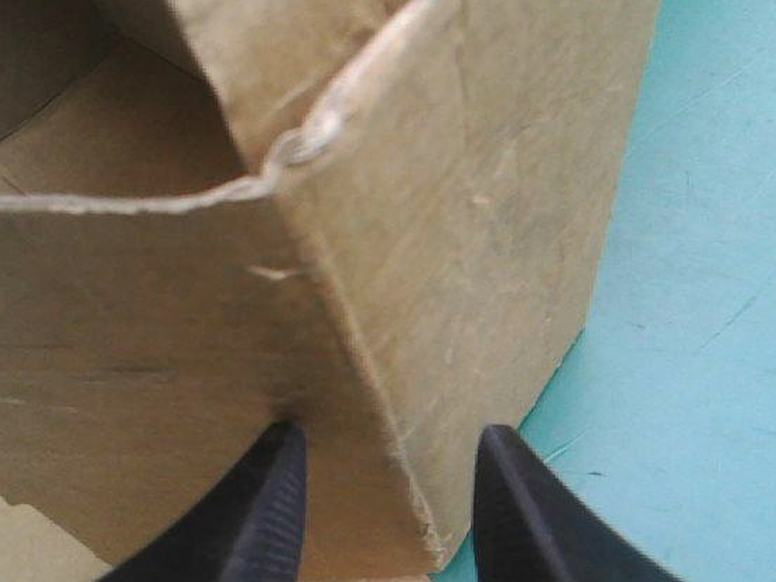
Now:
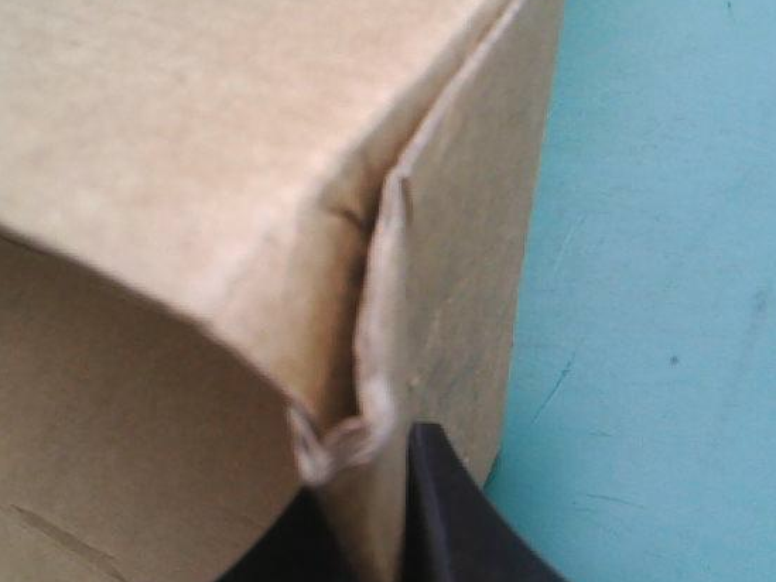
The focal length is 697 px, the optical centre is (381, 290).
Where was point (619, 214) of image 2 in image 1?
out of view
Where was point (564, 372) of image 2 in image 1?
[746, 306]
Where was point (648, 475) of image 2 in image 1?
out of view
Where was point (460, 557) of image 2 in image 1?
on the gripper
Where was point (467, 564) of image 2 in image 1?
on the gripper
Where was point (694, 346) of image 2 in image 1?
out of view
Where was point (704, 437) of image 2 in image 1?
out of view
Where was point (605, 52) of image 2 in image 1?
out of view
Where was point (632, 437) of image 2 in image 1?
out of view
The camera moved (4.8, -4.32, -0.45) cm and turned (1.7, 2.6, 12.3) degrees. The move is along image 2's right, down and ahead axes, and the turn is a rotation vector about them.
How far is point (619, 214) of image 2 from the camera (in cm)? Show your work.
Same point in image 1: out of view, so can't triangulate
Depth by eye ~ 27.6 cm
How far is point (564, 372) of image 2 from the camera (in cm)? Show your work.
Same point in image 1: (746, 306)
Lens distortion: small
Without the rotation = (746, 306) rotated by (-1.7, -2.6, -12.3) degrees = (704, 253)
Parallax in x = 704 - 564 = 140 px
Pixels from centre = 704 - 381 = 323 px
Depth = (focal length * move right - pixels from centre * move ahead) / parallax = (697 * 4.8 - 323 * (-0.45)) / 140 = (3345.6 - (-145.35)) / 140 = 3490.95 / 140 = 24.9 cm
